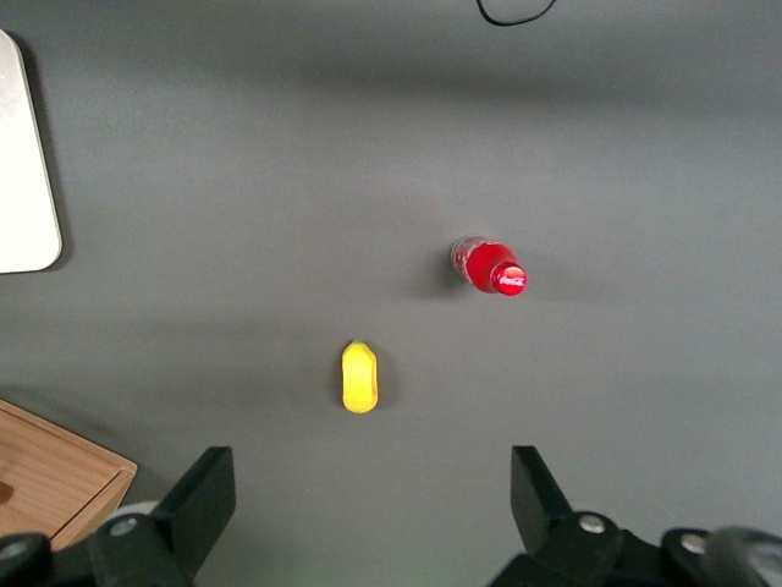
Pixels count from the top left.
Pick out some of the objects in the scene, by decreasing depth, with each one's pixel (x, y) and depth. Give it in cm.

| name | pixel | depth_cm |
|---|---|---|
| yellow block | [358, 361] | 58.4 |
| red soda bottle | [486, 264] | 47.5 |

